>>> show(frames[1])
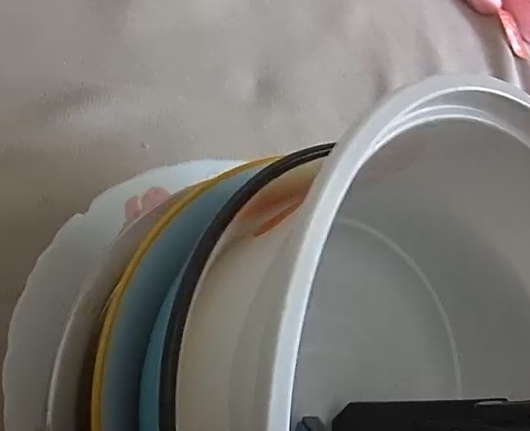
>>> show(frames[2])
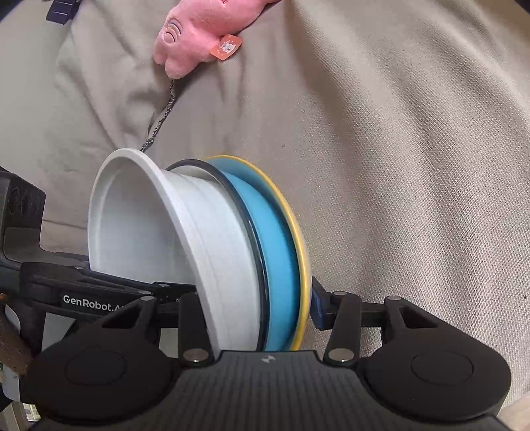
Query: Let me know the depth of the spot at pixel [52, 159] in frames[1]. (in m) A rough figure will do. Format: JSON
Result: {"result_m": 0.24}
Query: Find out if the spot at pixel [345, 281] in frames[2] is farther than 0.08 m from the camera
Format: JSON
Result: {"result": true}
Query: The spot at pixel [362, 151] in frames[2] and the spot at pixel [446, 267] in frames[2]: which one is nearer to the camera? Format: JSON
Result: {"result": "spot at pixel [446, 267] in frames[2]"}
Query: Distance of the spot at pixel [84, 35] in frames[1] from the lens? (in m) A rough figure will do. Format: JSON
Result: {"result_m": 0.28}
